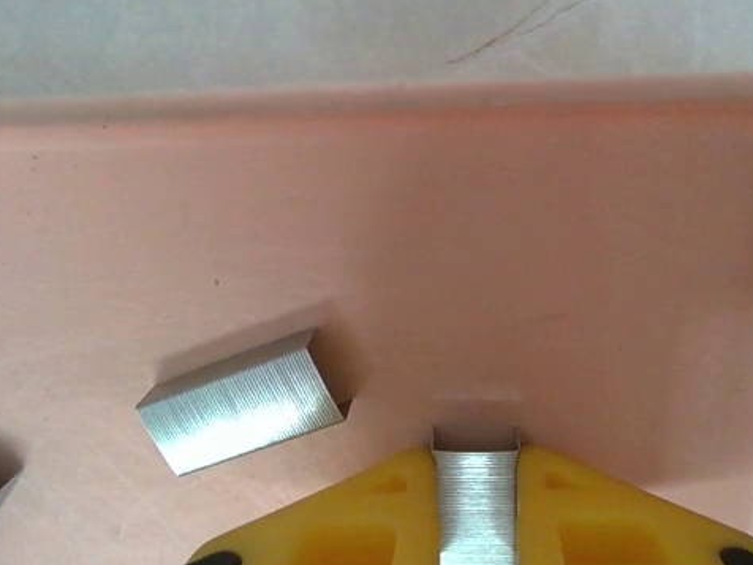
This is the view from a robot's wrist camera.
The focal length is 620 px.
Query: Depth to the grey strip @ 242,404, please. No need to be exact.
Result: about 8 cm
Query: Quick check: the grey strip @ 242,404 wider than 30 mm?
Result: no
